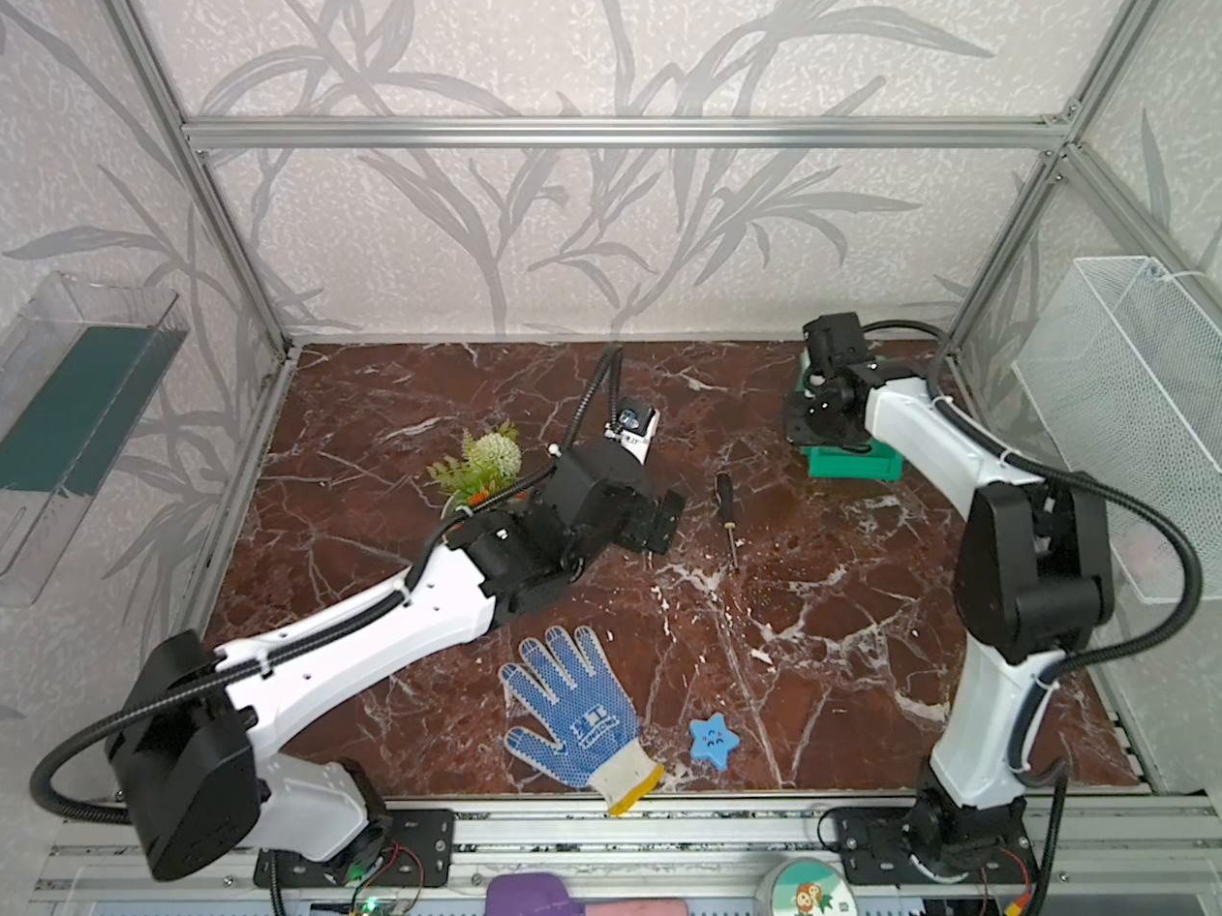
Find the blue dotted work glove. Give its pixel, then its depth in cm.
(596, 746), 81.7 cm
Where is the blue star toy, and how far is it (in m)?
(714, 740), 0.811 m
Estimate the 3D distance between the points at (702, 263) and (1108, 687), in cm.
80.3
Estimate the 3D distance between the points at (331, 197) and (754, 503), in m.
0.771
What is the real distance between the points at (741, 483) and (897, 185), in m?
0.502
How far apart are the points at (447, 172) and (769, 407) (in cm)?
61.3
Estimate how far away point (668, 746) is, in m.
0.824
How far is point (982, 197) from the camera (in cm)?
107.5
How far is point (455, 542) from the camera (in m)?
0.549
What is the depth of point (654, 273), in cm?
118.3
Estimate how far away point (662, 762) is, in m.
0.810
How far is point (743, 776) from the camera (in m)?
0.802
